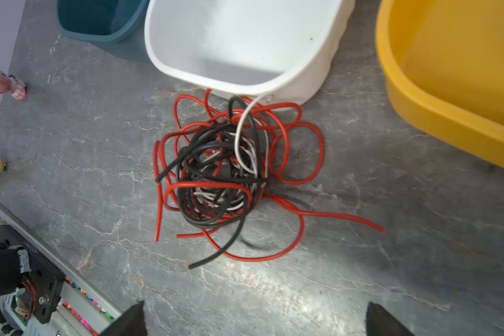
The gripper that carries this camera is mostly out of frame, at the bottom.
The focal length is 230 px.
### Which horizontal and vertical shift centers the end effector on the yellow tub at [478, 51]?
15.0cm to the right / 9.3cm up

### Which horizontal and vertical shift centers the end effector on the white oval plastic bin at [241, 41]?
1.1cm to the left / 10.4cm up

### Along the approach vector, what's the offset from the TCP to the yellow tub?
11.0cm

